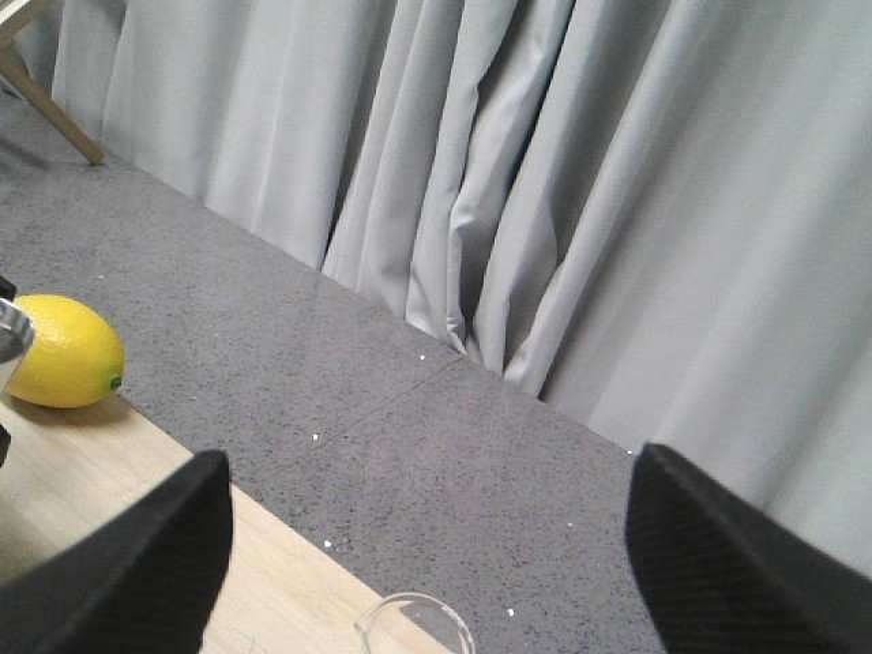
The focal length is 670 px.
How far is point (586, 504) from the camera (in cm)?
53.7
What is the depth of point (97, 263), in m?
0.632
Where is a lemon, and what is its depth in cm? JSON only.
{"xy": [71, 368], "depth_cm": 38.9}
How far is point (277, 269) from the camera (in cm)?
73.9
